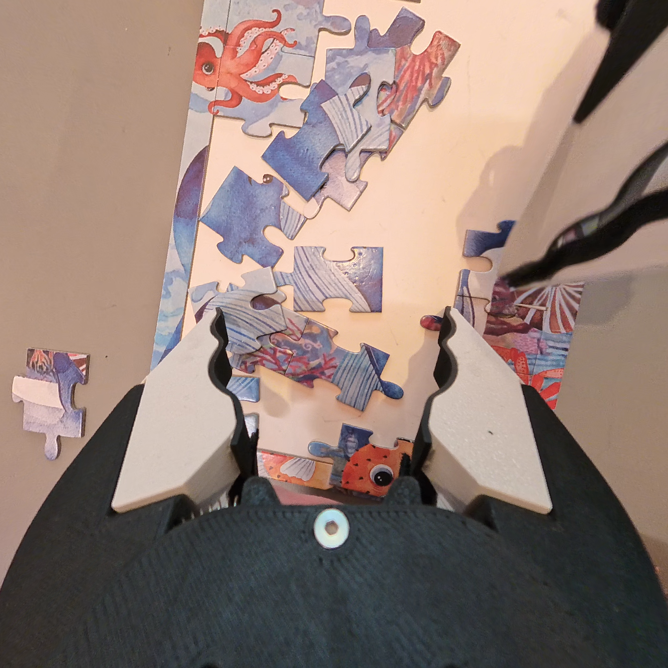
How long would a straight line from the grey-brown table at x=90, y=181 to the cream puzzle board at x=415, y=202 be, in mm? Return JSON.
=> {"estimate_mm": 172}
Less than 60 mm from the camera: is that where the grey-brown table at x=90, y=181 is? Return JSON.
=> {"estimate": false}
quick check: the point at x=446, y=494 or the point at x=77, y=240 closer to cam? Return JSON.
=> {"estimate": "point at x=446, y=494"}
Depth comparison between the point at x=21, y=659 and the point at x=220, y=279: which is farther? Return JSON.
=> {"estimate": "point at x=220, y=279"}
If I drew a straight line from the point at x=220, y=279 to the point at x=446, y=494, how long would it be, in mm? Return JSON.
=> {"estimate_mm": 138}
